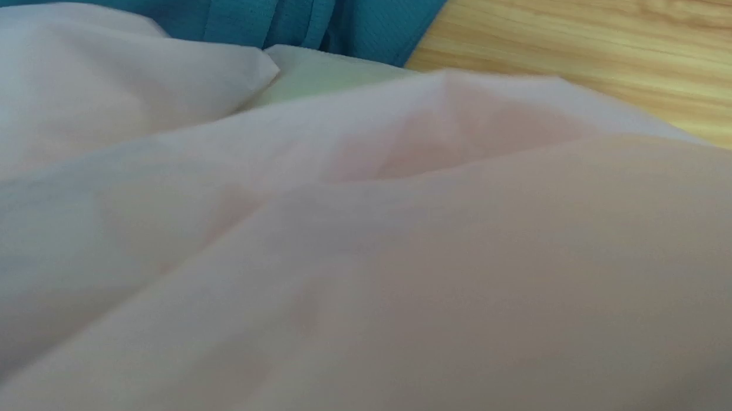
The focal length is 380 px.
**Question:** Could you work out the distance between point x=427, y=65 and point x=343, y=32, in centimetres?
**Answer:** About 4.3 cm.

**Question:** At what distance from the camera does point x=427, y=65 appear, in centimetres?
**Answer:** About 18.0 cm.

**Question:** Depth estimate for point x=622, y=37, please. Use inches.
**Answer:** The depth is 7.2 in.

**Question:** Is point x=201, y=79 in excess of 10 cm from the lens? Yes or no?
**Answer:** yes

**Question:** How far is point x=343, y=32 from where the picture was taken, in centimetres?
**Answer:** 16.7 cm.

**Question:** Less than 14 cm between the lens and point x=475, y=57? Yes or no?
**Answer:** no

